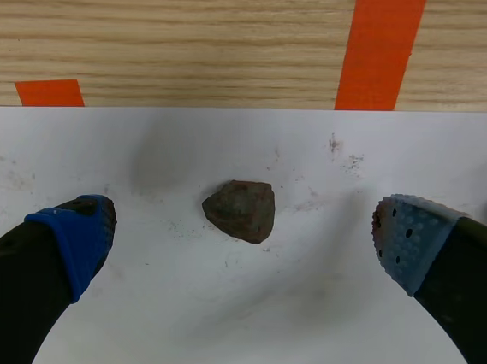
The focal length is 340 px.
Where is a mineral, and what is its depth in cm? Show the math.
Position in the image: (239, 210)
Edge pixels: (202, 208), (274, 214)
Apparent span = √((274 − 202)² + (214 − 208)²) = 72 px
True span ≈ 2.6 cm
Depth = focal length × true span ÷ apparent span = 340 × 2.6 ÷ 72 = 12.3 cm
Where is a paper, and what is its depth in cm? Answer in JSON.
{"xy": [214, 341], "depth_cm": 17.0}
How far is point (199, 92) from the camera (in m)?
0.11
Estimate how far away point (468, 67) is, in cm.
10.4
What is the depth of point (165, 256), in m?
0.14
